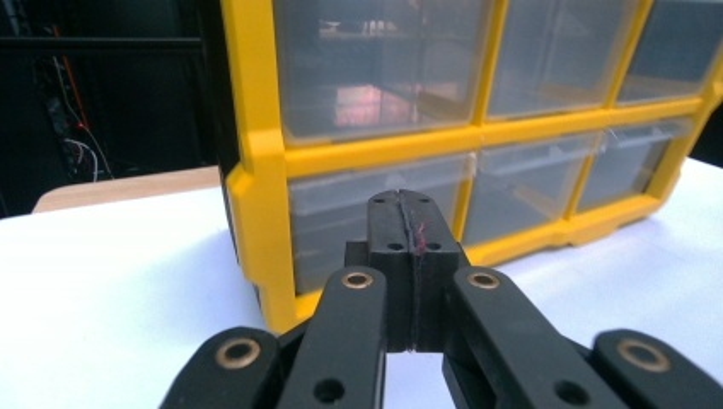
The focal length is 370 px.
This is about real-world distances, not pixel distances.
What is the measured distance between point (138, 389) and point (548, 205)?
30.6cm

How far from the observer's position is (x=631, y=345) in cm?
5.7

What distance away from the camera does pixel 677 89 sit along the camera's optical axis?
292 mm

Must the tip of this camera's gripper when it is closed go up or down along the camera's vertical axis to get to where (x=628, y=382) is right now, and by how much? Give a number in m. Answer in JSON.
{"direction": "down", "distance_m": 0.017}

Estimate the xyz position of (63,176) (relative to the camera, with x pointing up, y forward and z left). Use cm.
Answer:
(10.1, 129.4, 105.1)

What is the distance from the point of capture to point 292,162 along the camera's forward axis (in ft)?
0.570

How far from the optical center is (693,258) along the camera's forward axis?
1.050 ft

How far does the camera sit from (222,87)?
0.175 metres

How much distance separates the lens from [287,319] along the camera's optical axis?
0.212 metres

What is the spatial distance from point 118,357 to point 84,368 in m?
0.016

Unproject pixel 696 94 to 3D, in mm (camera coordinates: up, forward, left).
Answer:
(92, 307, -279)

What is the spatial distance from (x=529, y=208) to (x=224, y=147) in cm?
22.8

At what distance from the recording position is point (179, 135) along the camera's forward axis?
1.574 metres

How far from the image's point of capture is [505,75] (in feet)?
0.698

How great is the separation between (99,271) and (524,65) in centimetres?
32.2

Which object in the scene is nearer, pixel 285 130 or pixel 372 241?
pixel 372 241

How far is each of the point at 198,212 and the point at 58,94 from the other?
156.8cm

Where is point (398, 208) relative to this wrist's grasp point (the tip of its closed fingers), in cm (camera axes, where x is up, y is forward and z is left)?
(0.6, 0.6, -0.2)

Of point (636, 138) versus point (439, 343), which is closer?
point (439, 343)

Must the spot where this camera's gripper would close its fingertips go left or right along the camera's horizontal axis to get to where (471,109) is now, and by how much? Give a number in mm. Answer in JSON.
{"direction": "right", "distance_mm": 54}

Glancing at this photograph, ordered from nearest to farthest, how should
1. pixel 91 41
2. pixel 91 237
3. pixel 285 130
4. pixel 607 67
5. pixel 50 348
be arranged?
pixel 285 130 < pixel 50 348 < pixel 607 67 < pixel 91 237 < pixel 91 41

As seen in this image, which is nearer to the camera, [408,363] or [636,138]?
[408,363]

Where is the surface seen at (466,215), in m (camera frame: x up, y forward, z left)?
(-0.008, 0.261, -0.074)

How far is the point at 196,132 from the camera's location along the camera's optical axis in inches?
61.94

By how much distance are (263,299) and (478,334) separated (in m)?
0.159

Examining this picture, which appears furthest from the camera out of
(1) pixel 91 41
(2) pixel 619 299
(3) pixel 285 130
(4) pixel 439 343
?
(1) pixel 91 41

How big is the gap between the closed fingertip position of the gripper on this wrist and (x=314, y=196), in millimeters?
78
